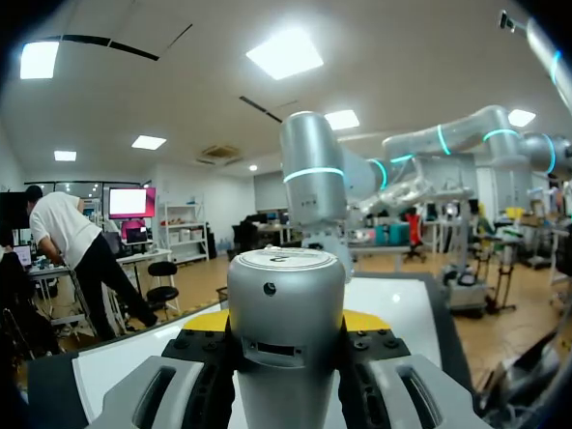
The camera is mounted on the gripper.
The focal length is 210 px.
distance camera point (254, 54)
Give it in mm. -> 1504 millimetres
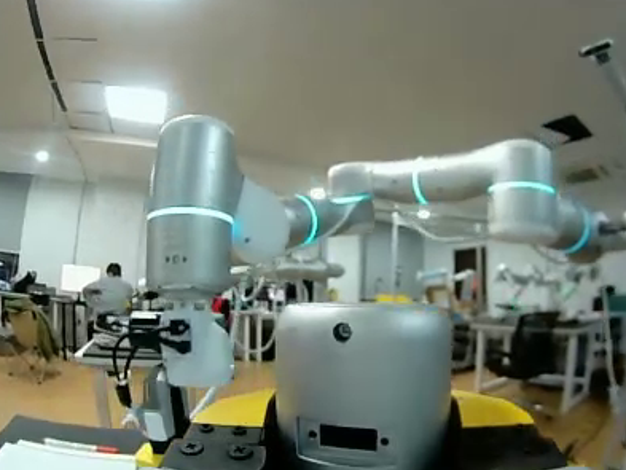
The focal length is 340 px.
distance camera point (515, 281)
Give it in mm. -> 3020 millimetres
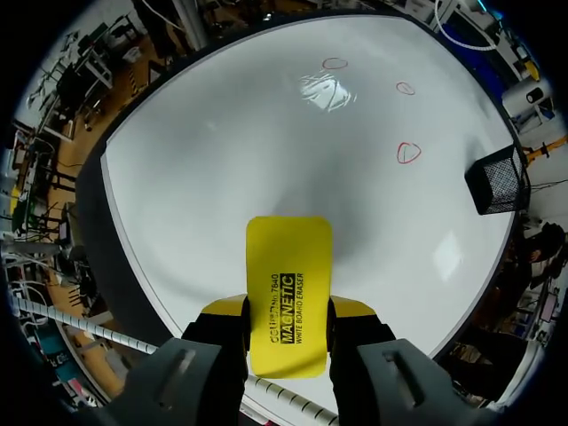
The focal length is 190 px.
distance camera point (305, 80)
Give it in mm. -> 190 millimetres
